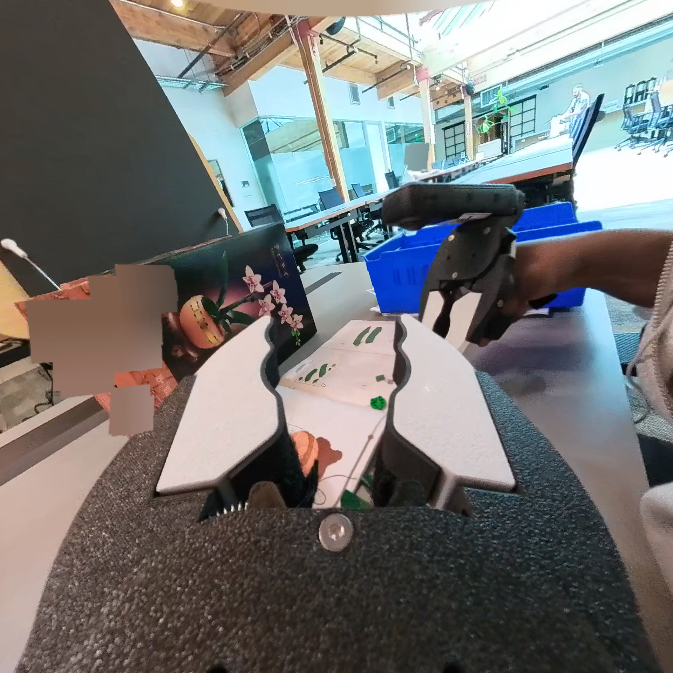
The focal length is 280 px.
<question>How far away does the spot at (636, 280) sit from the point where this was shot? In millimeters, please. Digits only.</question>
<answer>236</answer>
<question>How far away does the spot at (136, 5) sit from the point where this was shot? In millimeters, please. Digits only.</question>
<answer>3242</answer>
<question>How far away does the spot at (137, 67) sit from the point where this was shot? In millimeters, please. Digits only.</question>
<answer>412</answer>
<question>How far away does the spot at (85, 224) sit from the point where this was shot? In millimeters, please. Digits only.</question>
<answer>341</answer>
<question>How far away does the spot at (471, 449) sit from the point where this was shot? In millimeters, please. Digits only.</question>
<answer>67</answer>
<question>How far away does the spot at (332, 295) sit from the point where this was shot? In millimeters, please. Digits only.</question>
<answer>672</answer>
